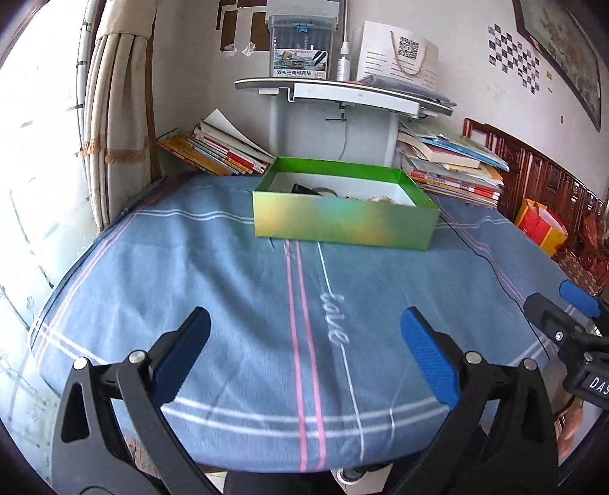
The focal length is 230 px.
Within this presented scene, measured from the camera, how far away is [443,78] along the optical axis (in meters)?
0.543

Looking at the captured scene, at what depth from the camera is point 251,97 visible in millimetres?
583

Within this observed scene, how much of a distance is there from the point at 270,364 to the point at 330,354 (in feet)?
0.183

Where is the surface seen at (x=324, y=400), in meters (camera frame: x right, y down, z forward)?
(0.017, 0.130, 0.159)

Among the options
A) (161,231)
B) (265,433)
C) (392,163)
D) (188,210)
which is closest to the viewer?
(265,433)

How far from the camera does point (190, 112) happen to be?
0.577m

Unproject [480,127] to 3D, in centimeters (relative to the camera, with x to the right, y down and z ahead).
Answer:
(67.0, -43.4, 62.4)

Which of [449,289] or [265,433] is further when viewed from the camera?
[449,289]

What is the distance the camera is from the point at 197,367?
173 millimetres

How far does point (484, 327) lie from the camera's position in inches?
8.40

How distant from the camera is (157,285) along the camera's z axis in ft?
0.816

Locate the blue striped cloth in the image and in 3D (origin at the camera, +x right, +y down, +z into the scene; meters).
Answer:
(236, 289), at (-0.078, 0.055, 0.260)

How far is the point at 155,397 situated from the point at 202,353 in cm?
15.4

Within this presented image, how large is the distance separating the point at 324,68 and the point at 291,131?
9.74 inches

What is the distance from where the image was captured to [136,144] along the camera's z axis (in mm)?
361

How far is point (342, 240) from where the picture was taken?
1.123 feet

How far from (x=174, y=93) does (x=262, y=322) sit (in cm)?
67.7

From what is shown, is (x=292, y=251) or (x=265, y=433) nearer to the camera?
(x=265, y=433)
